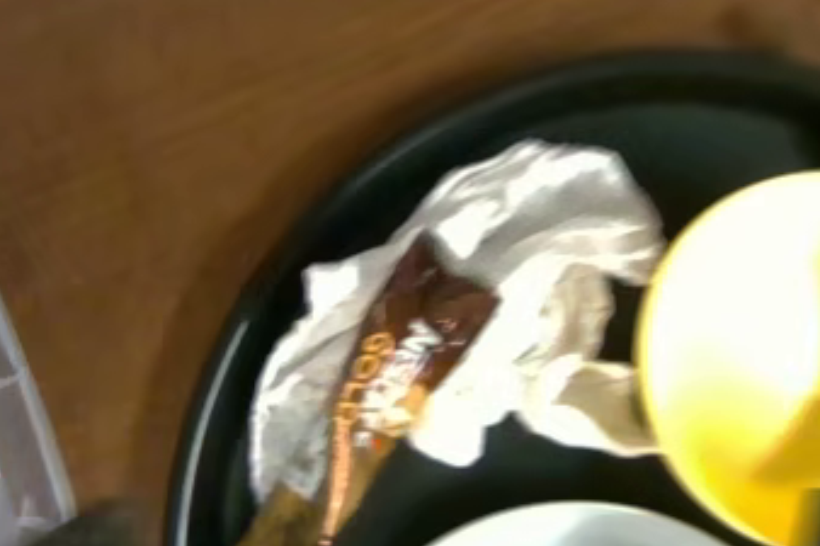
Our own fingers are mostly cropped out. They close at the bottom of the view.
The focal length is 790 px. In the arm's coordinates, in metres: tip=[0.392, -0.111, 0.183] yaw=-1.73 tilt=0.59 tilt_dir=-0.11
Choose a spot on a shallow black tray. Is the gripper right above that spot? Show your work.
Shallow black tray: at (719, 120)
Going straight down, the gripper lands at: (492, 425)
Offset right in the picture ≈ 0.088 m
Offset up in the picture ≈ 0.115 m
Picture right, in the arm's axes = (cos(yaw), sin(yaw)) = (cos(-1.73), sin(-1.73)) = (-0.159, -0.987)
Picture up, in the arm's axes = (-sin(yaw), cos(yaw)) = (0.987, -0.159)
Move = offset right * picture right + offset up * picture up = 0.088 * (-0.159, -0.987) + 0.115 * (0.987, -0.159) = (0.100, -0.105) m
Goal = tip + move = (0.392, -0.111) + (0.100, -0.105) = (0.492, -0.216) m
Distance to move = sqrt(0.100^2 + (-0.105)^2) = 0.145 m
Lined up (within 0.02 m)? 0.145 >= 0.02, so no
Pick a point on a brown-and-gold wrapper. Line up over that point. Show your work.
Brown-and-gold wrapper: at (433, 306)
Going straight down, the gripper lands at: (492, 425)
Offset right in the picture ≈ -0.019 m
Offset up in the picture ≈ 0.040 m
Picture right, in the arm's axes = (cos(yaw), sin(yaw)) = (cos(-1.73), sin(-1.73)) = (-0.159, -0.987)
Picture up, in the arm's axes = (-sin(yaw), cos(yaw)) = (0.987, -0.159)
Move = offset right * picture right + offset up * picture up = -0.019 * (-0.159, -0.987) + 0.040 * (0.987, -0.159) = (0.043, 0.012) m
Goal = tip + move = (0.392, -0.111) + (0.043, 0.012) = (0.435, -0.099) m
Distance to move = sqrt(0.043^2 + 0.012^2) = 0.045 m
Lined up to begin with (within 0.02 m)? 0.045 >= 0.02, so no
